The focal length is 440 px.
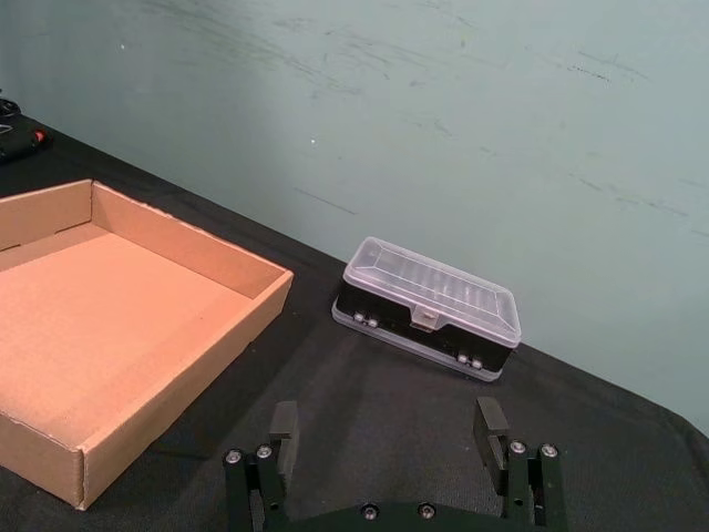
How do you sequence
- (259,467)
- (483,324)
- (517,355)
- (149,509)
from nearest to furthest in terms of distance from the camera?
(259,467), (149,509), (483,324), (517,355)

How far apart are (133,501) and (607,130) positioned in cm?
65.3

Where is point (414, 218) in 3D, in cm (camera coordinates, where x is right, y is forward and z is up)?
(10.0, 71.7, 7.9)

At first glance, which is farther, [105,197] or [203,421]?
[105,197]

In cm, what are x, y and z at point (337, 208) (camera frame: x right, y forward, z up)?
(-2.8, 75.7, 10.1)

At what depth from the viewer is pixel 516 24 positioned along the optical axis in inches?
22.53

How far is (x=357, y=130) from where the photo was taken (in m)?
0.696

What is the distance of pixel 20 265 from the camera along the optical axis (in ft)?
1.029

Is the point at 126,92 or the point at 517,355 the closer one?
the point at 517,355

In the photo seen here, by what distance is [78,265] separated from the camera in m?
0.334

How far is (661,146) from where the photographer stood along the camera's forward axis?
1.857 feet

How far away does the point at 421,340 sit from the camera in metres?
0.374

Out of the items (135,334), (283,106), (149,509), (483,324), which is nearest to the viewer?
(149,509)

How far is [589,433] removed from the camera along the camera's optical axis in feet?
1.188

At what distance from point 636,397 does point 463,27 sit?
1.657 ft

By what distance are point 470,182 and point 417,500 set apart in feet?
1.670

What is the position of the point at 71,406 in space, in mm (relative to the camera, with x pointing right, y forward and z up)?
(-152, 232, -75)

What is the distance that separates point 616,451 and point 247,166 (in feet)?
2.232

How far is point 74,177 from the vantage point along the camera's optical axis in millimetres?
453

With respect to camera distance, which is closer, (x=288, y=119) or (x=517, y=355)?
(x=517, y=355)

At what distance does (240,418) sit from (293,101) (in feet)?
1.903

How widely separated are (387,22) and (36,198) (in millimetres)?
512

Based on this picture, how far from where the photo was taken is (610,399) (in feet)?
1.361
